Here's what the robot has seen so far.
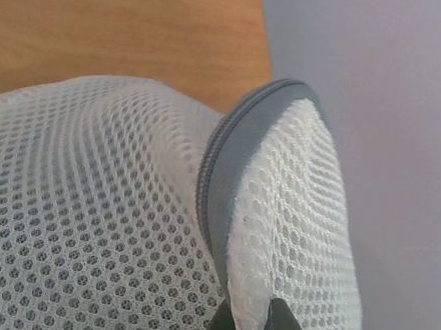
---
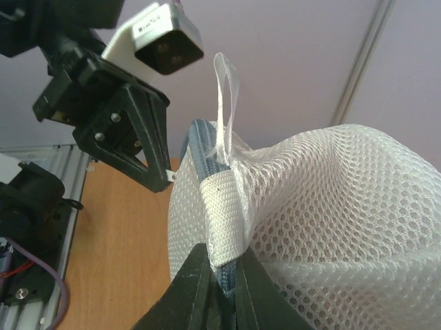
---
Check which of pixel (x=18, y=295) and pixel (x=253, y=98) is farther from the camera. pixel (x=253, y=98)
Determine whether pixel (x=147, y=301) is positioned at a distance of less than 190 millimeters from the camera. no
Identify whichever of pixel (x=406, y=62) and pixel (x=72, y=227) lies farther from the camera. pixel (x=406, y=62)
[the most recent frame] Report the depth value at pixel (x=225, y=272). 76 millimeters
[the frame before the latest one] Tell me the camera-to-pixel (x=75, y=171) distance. 168 millimeters
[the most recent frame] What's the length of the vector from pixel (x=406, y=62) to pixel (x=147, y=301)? 713 millimeters
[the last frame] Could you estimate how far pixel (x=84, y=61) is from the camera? 188 millimeters
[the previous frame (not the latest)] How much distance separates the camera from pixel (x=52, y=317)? 141 millimeters
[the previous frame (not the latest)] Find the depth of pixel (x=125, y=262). 151 millimeters
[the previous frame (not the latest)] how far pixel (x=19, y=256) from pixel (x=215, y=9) 200 millimeters
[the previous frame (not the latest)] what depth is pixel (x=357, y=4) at 274 millimeters
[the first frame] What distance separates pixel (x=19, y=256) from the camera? 148 millimeters
